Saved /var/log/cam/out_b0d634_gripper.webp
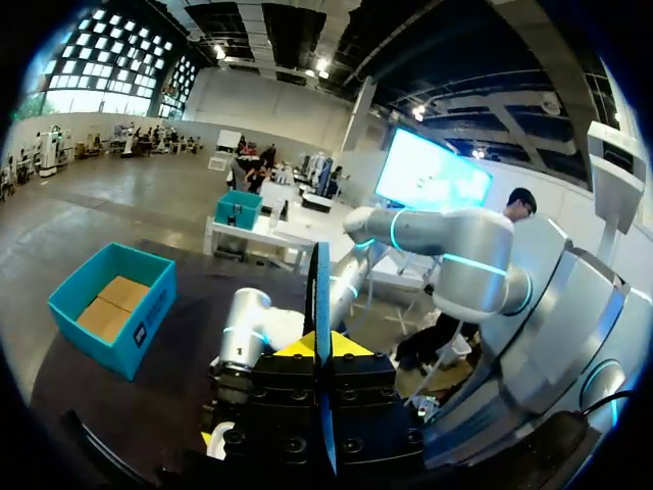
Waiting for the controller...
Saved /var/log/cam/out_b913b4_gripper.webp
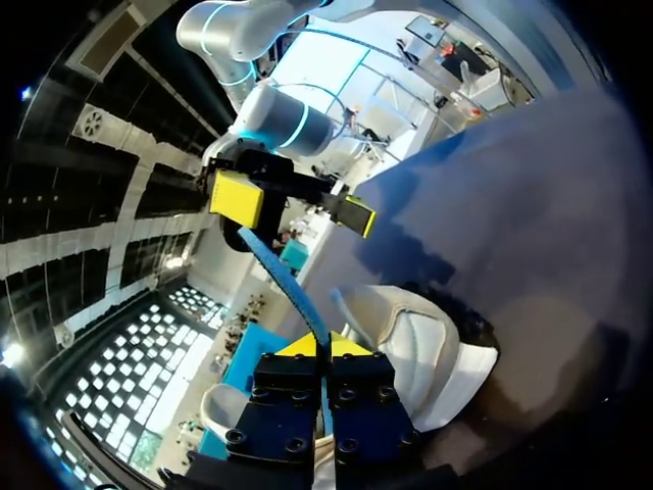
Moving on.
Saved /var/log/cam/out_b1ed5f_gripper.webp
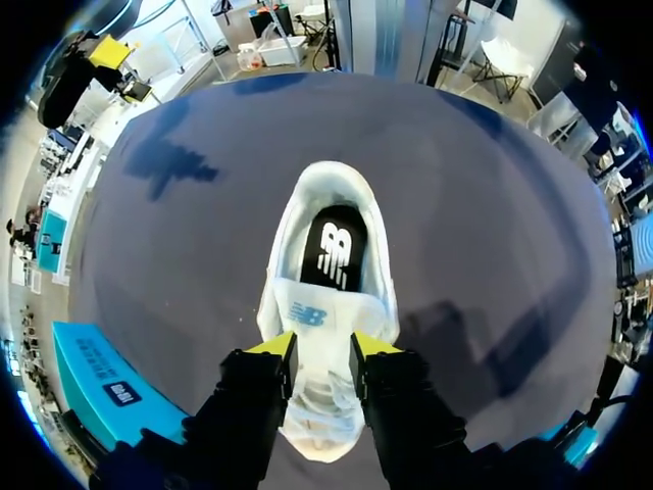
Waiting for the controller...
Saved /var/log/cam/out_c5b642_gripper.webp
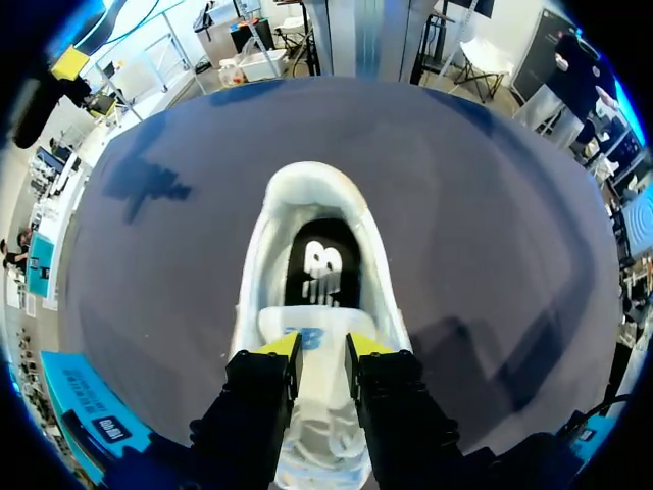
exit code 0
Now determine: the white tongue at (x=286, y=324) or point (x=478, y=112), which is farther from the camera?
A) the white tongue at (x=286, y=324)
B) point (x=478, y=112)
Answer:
B
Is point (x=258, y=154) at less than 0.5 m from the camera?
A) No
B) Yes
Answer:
B
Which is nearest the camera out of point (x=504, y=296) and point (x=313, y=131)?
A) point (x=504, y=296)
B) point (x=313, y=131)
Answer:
A
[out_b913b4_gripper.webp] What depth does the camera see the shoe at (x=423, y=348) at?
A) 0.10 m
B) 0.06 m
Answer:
A
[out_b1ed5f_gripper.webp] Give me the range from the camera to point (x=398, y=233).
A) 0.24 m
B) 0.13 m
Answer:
A
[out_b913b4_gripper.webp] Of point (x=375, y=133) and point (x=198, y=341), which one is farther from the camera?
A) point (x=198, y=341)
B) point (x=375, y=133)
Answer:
A
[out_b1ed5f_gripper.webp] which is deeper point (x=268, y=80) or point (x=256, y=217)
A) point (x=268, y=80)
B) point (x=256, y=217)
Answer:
A
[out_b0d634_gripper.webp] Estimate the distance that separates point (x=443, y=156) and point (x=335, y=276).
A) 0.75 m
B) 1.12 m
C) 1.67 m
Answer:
C
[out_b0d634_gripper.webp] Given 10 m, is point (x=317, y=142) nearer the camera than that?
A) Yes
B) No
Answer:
A
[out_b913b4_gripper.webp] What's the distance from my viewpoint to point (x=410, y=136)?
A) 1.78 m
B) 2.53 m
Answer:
B
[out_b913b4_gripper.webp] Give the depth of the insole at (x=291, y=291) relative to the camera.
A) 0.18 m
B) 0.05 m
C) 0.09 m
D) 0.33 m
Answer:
C
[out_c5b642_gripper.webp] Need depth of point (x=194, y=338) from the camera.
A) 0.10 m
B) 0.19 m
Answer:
B
